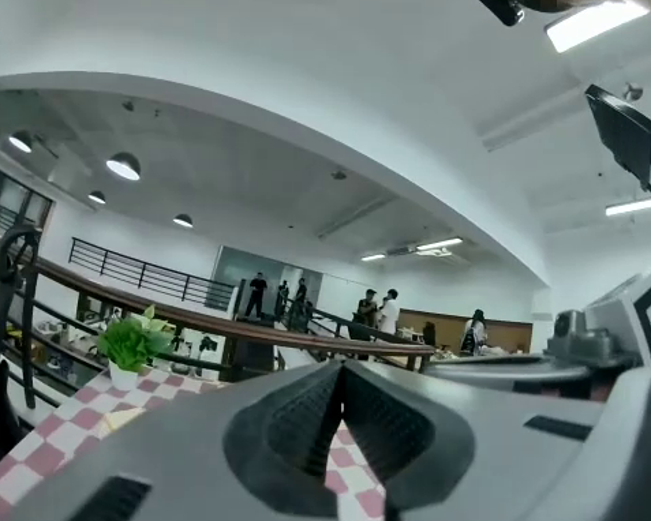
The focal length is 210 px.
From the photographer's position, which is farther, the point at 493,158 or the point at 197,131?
the point at 197,131

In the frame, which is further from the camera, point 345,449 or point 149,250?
point 149,250

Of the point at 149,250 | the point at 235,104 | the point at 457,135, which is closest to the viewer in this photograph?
the point at 235,104

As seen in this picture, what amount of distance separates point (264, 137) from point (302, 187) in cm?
144.9

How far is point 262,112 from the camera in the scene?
1017 mm

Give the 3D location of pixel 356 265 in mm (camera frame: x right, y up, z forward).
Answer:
(1005, -155, 6534)

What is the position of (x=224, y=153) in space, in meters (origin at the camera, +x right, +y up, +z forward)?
(-1.992, 2.089, 3.571)

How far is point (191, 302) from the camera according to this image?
5.504m

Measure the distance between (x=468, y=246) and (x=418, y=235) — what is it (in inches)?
51.92

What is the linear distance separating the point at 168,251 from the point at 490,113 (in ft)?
24.484

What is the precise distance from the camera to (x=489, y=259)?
13.212ft

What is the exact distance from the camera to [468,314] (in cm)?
411.7

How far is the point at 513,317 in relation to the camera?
10.575 ft

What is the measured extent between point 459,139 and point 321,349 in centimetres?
237.2

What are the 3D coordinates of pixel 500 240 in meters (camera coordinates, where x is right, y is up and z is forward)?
(1.907, 0.218, 1.822)

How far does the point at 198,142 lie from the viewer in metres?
3.280

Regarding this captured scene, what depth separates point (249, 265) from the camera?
19.788ft

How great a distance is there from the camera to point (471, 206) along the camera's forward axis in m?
1.652

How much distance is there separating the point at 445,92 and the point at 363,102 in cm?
127.5

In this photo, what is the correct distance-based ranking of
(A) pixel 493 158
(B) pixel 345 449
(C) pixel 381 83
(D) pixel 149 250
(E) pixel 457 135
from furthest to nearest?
(D) pixel 149 250 → (A) pixel 493 158 → (E) pixel 457 135 → (C) pixel 381 83 → (B) pixel 345 449

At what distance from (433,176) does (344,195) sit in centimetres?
291.7

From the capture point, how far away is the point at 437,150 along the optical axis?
156.6 centimetres

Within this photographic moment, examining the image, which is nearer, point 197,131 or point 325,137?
point 325,137
